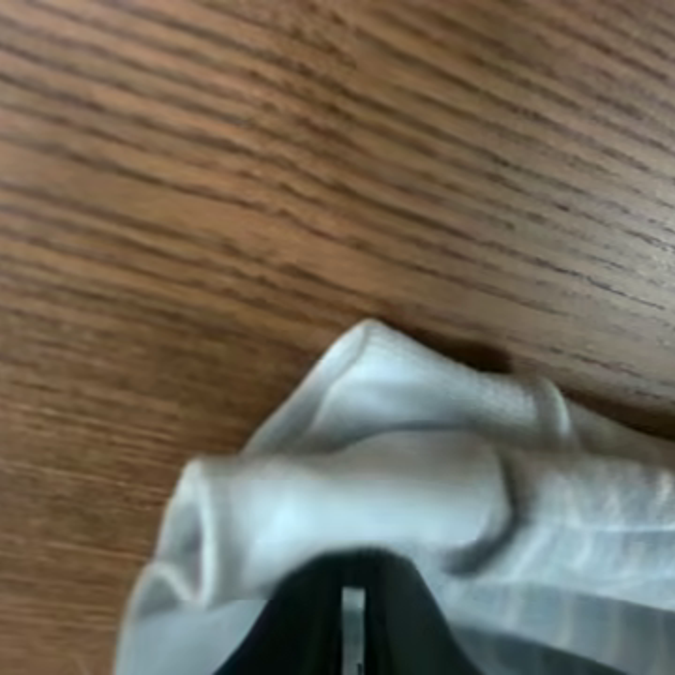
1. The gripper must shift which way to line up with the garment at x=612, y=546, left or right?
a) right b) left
a) right
